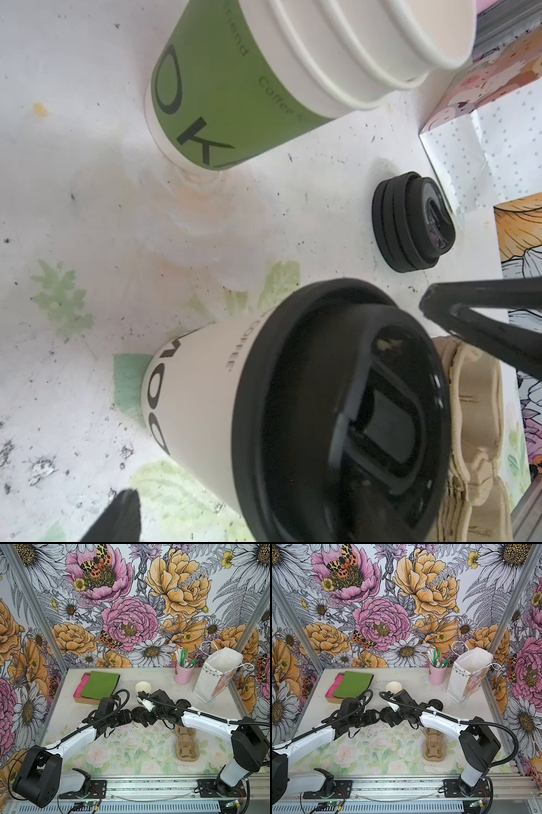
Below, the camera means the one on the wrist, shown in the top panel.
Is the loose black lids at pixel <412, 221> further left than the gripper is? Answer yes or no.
no
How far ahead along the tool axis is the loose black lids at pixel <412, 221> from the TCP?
10.4 in.
